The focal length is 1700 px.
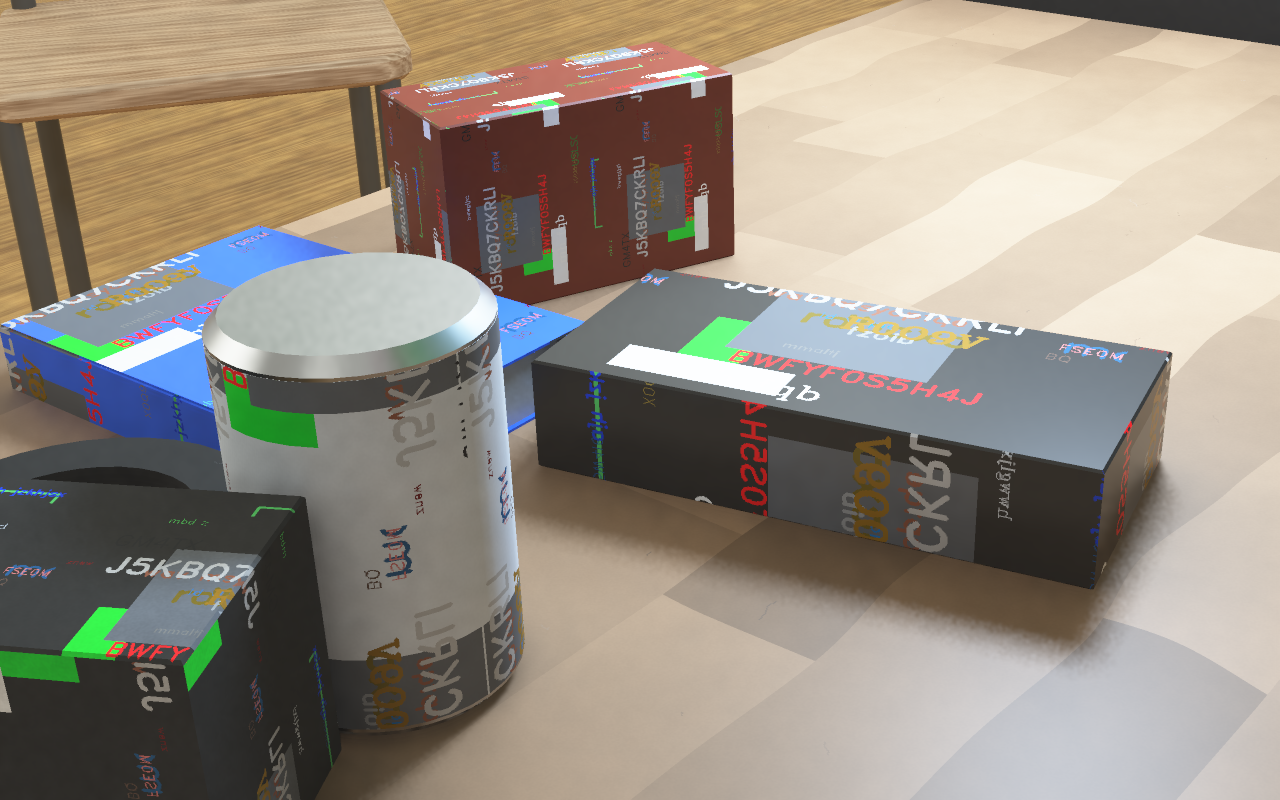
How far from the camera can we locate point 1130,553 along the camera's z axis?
51.3 centimetres

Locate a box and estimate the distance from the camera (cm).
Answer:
(861, 420), 51.1 cm

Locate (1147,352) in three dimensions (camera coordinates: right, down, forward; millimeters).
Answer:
(163, -15, 546)

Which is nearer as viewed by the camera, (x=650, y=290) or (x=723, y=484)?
(x=723, y=484)

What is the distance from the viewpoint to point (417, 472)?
0.412 meters

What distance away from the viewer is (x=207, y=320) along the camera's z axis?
426 millimetres

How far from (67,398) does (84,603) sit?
0.275m

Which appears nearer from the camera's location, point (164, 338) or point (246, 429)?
point (246, 429)

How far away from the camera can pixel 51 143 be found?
2071 millimetres

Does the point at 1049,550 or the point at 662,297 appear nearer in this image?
the point at 1049,550

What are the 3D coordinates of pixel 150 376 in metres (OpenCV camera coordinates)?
(-0.170, -0.008, 0.590)

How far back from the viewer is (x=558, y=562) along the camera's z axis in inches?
20.48

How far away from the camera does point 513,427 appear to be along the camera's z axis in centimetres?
60.0

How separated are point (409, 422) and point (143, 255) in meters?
2.260

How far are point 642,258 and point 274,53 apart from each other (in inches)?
45.66

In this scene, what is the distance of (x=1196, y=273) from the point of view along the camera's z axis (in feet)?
2.312

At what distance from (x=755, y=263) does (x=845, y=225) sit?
2.38 inches

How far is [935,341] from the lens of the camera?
22.03 inches
